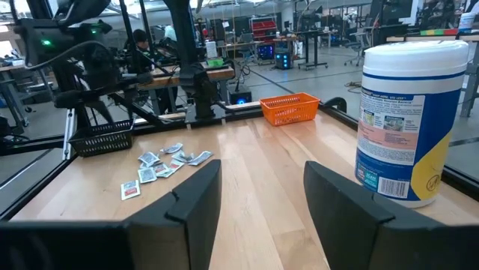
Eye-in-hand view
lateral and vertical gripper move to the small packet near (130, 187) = Left: 22 centimeters, down: 20 centimeters.
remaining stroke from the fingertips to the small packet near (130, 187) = 30 centimeters.
